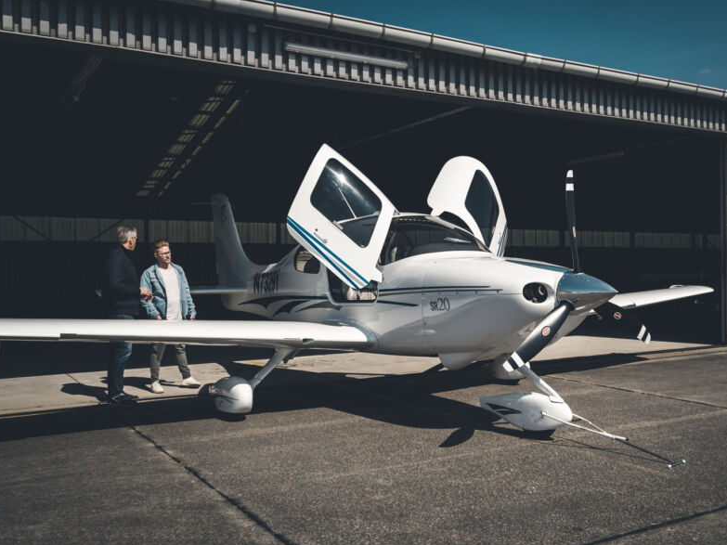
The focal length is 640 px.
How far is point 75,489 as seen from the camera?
173 inches

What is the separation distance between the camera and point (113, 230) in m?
27.9

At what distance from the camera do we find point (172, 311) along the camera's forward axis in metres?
7.86

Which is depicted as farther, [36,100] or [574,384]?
[36,100]

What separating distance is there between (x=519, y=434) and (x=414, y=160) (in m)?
14.6

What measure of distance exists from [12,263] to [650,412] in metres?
25.6

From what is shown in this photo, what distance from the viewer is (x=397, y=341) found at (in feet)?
21.6

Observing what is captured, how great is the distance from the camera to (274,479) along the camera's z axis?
4.48 metres

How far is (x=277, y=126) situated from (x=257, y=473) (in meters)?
12.6

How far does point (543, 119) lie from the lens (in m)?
14.4

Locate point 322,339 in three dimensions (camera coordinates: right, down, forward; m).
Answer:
(-0.40, 0.67, 6.39)

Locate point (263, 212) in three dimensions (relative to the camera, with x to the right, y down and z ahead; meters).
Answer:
(-4.29, -2.59, 27.88)

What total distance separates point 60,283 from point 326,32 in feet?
71.8

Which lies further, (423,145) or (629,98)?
(423,145)

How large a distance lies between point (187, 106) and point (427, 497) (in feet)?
38.6

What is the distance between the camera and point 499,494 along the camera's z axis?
402cm

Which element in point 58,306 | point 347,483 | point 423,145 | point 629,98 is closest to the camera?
point 347,483

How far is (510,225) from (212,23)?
24.7 metres

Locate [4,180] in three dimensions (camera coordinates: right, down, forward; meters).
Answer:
(-11.81, -3.02, 21.93)

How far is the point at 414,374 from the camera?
9205 mm

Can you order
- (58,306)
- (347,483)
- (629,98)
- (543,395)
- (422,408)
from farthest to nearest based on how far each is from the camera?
(58,306) → (629,98) → (422,408) → (543,395) → (347,483)

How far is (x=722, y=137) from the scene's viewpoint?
1193cm

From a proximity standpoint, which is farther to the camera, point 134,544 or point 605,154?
point 605,154
